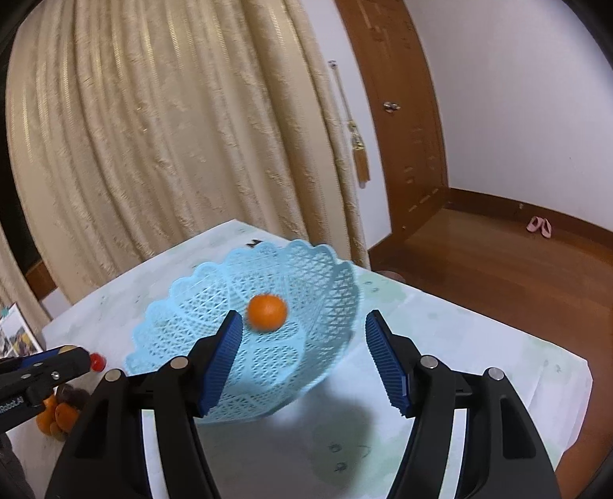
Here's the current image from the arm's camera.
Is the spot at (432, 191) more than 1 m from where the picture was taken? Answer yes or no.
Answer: Yes.
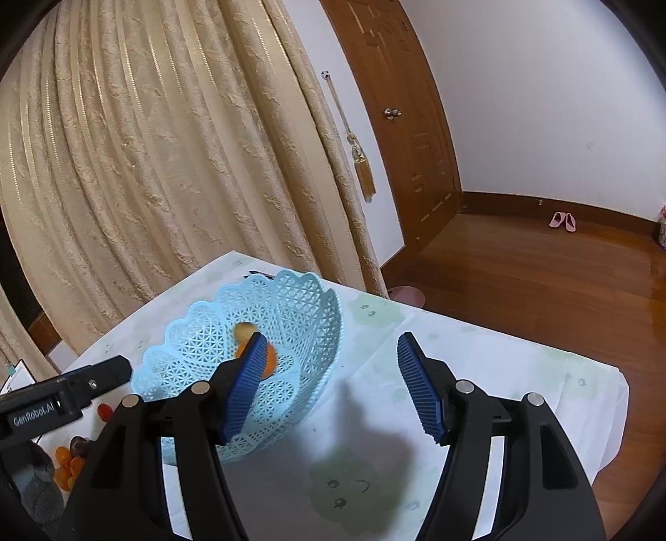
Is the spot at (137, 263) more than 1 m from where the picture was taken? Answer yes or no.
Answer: No.
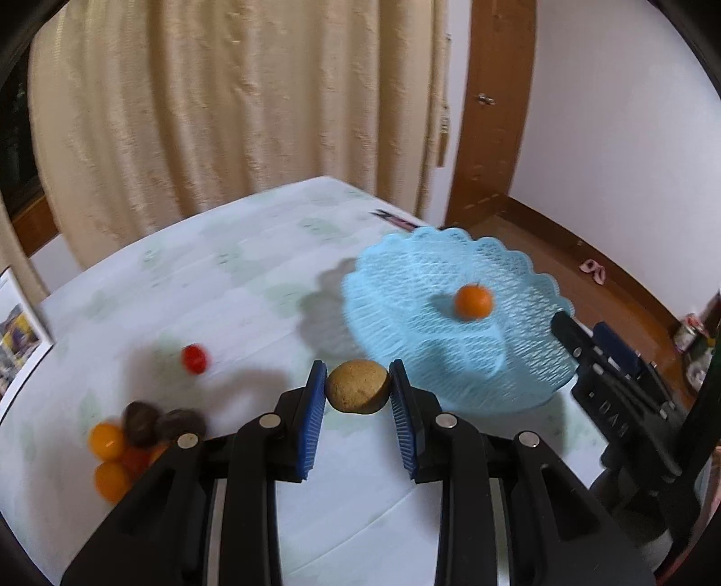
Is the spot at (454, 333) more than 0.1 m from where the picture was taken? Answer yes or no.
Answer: Yes.
